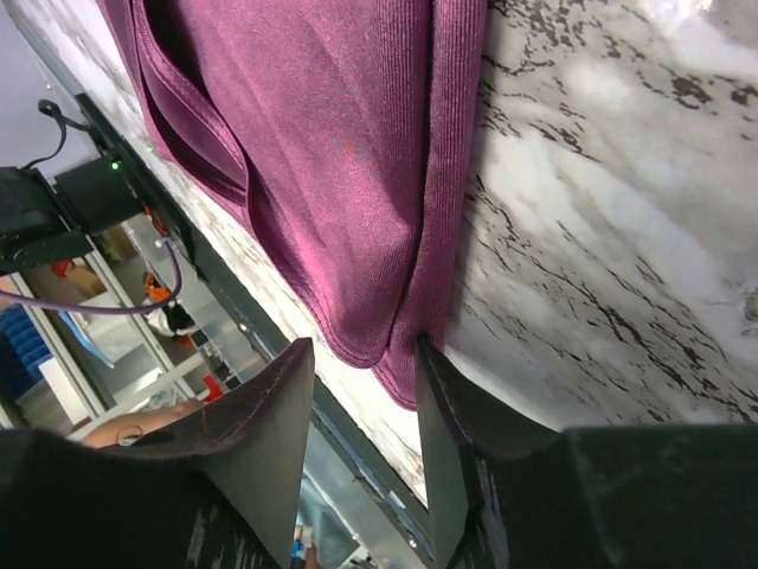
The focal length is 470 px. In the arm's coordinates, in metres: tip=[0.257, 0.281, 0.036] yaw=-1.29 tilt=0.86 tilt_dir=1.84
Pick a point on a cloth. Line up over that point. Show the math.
Cloth: pixel (320, 117)
Where the gripper would land: (368, 344)
Gap right in the image ≈ -0.035 m
Gap up in the image ≈ 0.059 m
Image right, in the arm's axes = (cos(yaw), sin(yaw)) = (cos(-1.29), sin(-1.29)) = (0.277, -0.961)
Image up, in the arm's axes = (-sin(yaw), cos(yaw)) = (0.961, 0.277)
Move = gap right × image right + gap up × image up = -0.035 × (0.277, -0.961) + 0.059 × (0.961, 0.277) = (0.047, 0.050) m
Target = tip + move = (0.257, 0.281) + (0.047, 0.050) = (0.304, 0.331) m
Distance to move = √(0.047² + 0.050²) = 0.069 m
Lined up already (within 0.02 m)? 0.069 ≥ 0.02, so no
